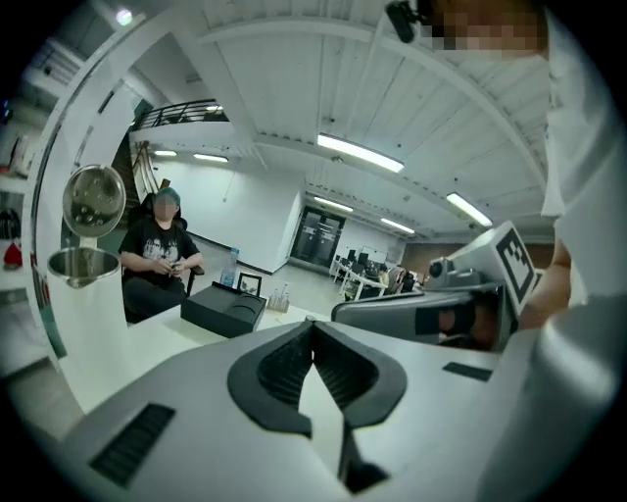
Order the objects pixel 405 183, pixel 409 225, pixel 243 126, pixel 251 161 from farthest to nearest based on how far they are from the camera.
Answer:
pixel 409 225 → pixel 251 161 → pixel 405 183 → pixel 243 126

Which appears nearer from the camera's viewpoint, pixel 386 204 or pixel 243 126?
pixel 243 126

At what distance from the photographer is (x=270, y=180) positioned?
3635mm

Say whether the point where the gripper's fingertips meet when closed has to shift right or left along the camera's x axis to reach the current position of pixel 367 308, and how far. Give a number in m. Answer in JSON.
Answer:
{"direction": "right", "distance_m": 0.034}

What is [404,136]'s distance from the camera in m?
1.507

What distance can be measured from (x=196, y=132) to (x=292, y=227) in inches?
143.92

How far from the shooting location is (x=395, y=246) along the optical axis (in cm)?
479.6

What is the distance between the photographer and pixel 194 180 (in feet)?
11.691

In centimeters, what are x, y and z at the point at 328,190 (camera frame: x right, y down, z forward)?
(50.4, -184.0, 433.9)

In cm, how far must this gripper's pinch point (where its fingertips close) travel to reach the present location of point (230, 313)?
41.3

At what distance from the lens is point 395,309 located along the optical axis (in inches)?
3.66

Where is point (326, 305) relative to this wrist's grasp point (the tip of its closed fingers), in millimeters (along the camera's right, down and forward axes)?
(298, 1108, 2905)

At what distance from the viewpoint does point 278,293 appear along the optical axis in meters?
0.682

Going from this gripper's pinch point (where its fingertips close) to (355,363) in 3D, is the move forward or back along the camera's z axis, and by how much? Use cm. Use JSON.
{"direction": "back", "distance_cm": 4.8}

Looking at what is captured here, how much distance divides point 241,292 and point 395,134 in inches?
96.32

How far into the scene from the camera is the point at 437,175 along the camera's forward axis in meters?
1.918

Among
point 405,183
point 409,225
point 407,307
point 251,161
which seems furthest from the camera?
point 409,225

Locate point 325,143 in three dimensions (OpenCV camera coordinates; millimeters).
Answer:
(179, -1417, 1707)

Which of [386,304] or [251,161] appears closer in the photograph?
[386,304]

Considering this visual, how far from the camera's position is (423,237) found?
15.006ft

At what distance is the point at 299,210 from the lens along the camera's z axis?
4414 millimetres

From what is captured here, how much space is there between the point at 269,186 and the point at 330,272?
3123mm

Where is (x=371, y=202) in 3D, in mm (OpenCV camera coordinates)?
(1800, -1458, 4185)

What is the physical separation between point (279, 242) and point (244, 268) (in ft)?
3.782

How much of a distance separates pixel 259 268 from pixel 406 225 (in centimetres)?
447.8

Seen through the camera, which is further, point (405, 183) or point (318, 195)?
point (318, 195)

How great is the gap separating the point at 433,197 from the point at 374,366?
142.55 inches
